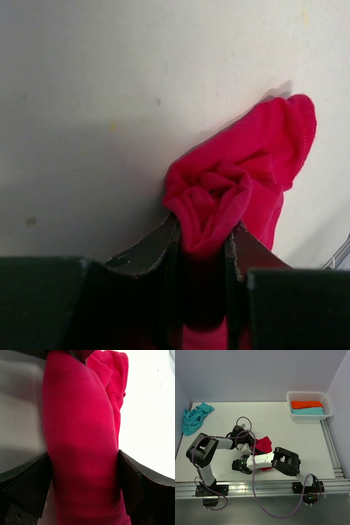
Query: How far must the arm move sideways so the gripper is aligned with the crimson t-shirt at (x=240, y=172)? Round it.
Result: right: 2 centimetres
